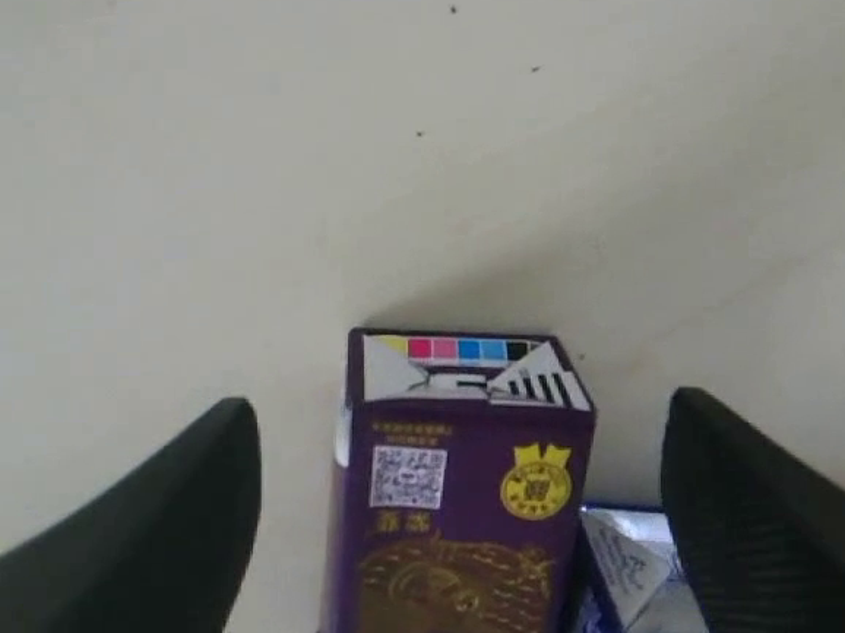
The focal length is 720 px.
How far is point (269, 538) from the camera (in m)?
0.17
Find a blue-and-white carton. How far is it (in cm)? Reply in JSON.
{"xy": [629, 575], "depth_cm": 15.9}
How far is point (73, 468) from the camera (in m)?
0.16
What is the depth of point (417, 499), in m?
0.14
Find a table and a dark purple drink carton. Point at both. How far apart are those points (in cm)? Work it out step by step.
Table: pixel (440, 123), depth ≈ 14.8 cm
Dark purple drink carton: pixel (461, 503), depth ≈ 14.1 cm
Offset across the image ≈ 7.6 cm
Depth offset = 14.8 - 14.1 = 0.7 cm
Total distance = sqrt(offset across the image^2 + depth offset^2) = sqrt(7.6^2 + 0.7^2) = 7.6 cm
